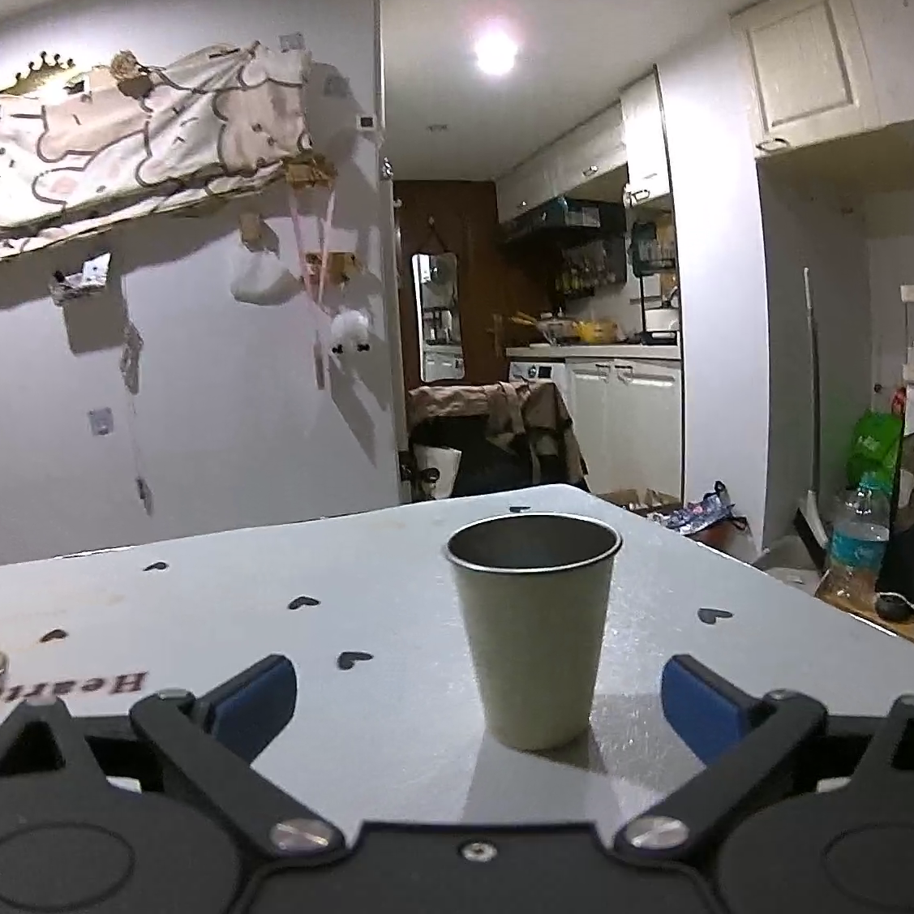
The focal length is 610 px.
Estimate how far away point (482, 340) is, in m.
3.50
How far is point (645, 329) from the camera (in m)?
2.21
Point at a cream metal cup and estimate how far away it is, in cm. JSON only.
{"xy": [534, 629], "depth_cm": 26.0}
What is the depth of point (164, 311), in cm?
110.2
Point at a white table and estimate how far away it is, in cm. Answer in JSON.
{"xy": [341, 582], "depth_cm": 51.7}
